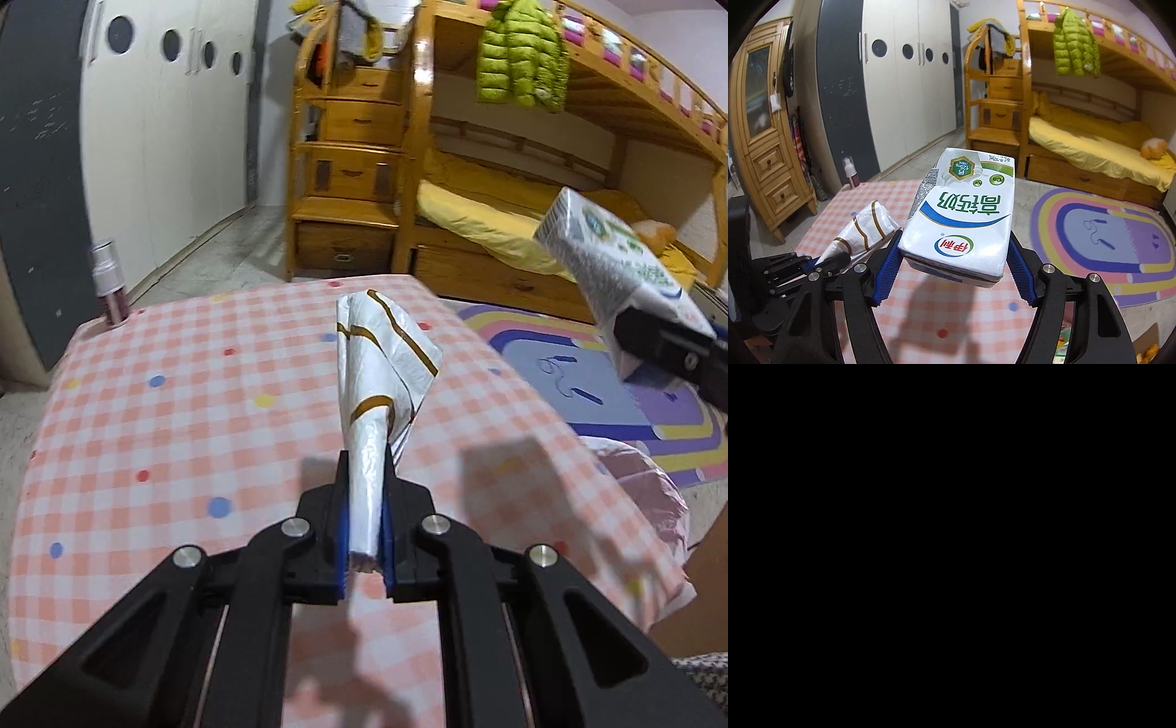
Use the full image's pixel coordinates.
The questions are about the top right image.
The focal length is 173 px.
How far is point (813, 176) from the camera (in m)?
1.074
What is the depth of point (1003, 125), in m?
1.458
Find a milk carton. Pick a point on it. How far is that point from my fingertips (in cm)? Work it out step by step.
Where the fingertips would meet: at (955, 238), depth ≈ 12.9 cm
Milk carton: at (963, 212), depth ≈ 11.8 cm
Forward = object depth - fingertip depth = 11.8 - 12.9 = -1.1 cm
Right of the fingertips ≈ 0.5 cm
Down from the fingertips ≈ -2.1 cm
Straight-line distance = √(forward² + right² + down²) = √((-1.1)² + 0.5² + (-2.1)²) = 2.4 cm
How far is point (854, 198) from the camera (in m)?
0.413
